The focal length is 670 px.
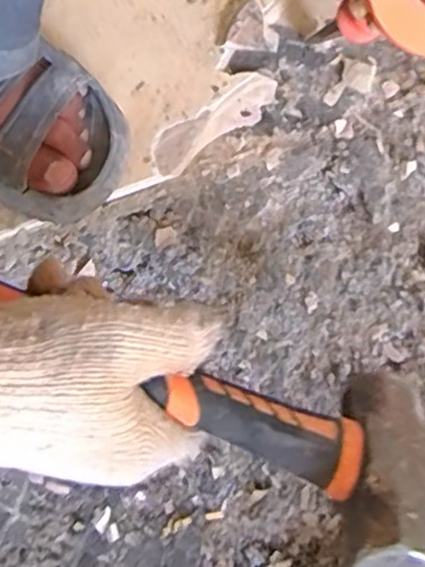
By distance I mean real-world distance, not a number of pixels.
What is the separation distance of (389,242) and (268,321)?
0.104 metres

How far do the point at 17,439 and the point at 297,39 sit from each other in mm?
401

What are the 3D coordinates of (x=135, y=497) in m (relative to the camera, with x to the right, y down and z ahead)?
(-0.046, 0.122, 0.404)

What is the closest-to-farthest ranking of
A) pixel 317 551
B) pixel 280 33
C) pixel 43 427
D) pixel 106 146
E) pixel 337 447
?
pixel 43 427
pixel 337 447
pixel 317 551
pixel 106 146
pixel 280 33

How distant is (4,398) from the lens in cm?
24.8

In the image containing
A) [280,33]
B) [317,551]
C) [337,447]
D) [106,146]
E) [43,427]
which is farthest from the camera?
[280,33]

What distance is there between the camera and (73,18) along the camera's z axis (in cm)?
51.8

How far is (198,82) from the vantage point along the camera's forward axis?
1.644 ft

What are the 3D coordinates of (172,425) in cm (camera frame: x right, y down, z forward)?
(-1.8, 6.1, 30.0)

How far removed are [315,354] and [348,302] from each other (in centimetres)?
4.3

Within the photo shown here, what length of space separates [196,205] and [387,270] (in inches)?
5.38

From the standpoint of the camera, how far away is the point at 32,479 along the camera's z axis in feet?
1.319

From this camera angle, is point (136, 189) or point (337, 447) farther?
point (136, 189)

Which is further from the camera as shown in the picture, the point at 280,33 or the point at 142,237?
the point at 280,33

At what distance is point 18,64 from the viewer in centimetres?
39.5

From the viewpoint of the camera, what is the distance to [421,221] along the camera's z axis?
480 mm

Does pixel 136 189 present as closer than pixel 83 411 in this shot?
No

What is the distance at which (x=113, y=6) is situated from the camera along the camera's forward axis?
20.73 inches

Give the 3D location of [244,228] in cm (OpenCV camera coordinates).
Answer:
(2.2, -3.9, 47.1)

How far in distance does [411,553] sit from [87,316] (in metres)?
0.151

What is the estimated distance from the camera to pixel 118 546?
1.292 ft

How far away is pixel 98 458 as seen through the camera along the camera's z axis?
0.895ft

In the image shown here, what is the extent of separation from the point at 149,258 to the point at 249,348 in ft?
0.294
